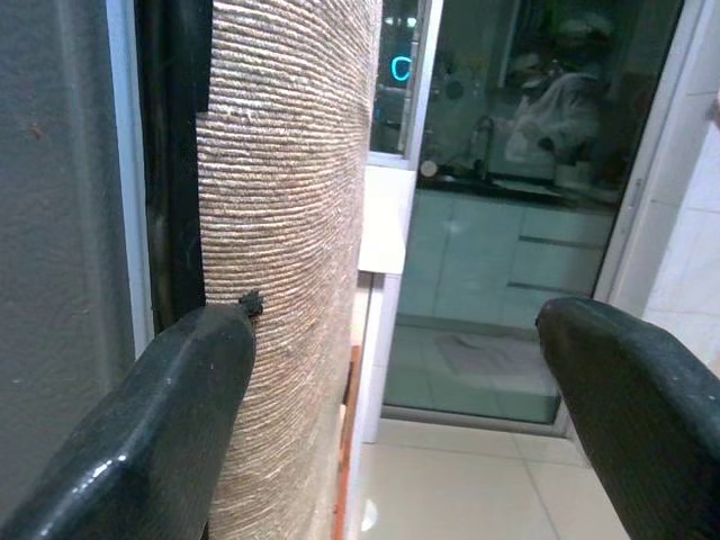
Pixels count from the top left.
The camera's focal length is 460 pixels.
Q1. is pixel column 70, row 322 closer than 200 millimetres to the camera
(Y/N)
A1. Y

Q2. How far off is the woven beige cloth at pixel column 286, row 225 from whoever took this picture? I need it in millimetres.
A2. 110 millimetres

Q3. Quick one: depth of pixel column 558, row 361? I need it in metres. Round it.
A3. 0.10 metres

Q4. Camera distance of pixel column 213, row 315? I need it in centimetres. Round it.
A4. 9 centimetres

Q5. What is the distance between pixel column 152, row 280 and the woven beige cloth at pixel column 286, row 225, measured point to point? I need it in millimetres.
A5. 32 millimetres

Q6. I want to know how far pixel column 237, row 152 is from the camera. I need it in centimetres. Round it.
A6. 10 centimetres

